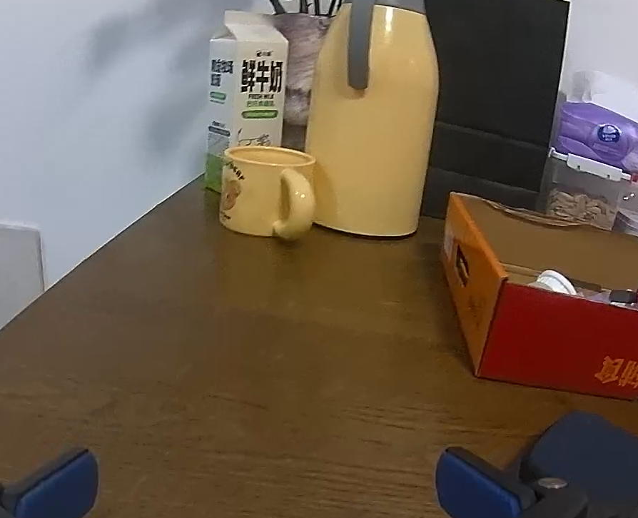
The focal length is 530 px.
distance from the matching yellow ceramic mug at (265, 190) to the grey handle at (360, 34) = 17.9 centimeters
nearer to lens (the spot at (11, 427) / the matching yellow ceramic mug at (265, 190)) = the spot at (11, 427)
viewer distance to the grey handle at (360, 34) = 47.5 centimeters
the spot at (107, 474) camera depth = 21.9 centimeters
the spot at (412, 324) depth from viewpoint = 40.2 centimeters
distance from camera to the spot at (625, 37) = 68.0 centimeters
depth of the spot at (177, 77) = 79.3 centimeters
more distant of the spot at (128, 140) / the spot at (85, 430) = the spot at (128, 140)
